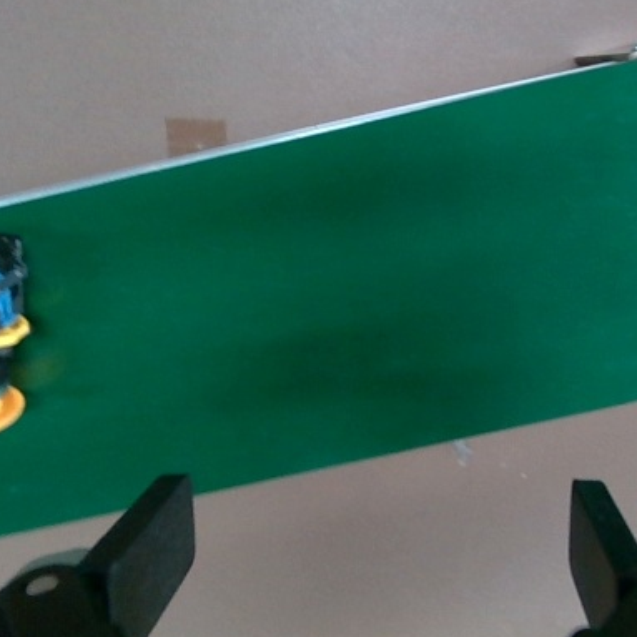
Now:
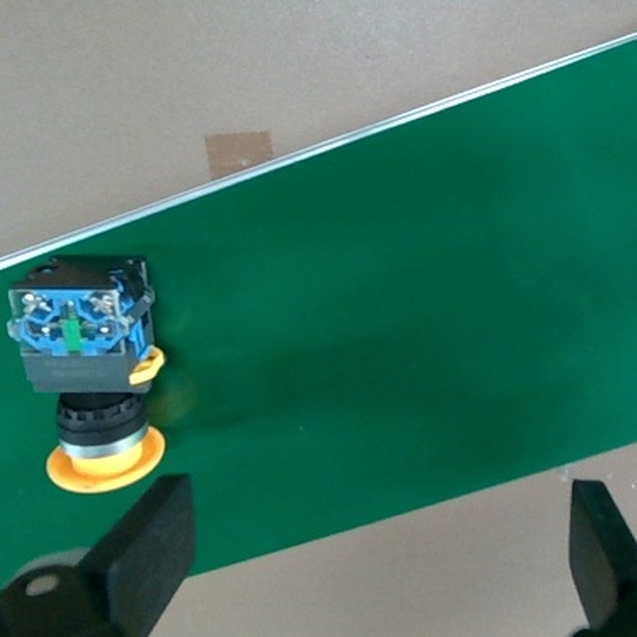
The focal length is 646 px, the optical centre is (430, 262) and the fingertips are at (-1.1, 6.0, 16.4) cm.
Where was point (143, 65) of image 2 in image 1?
[116, 48]
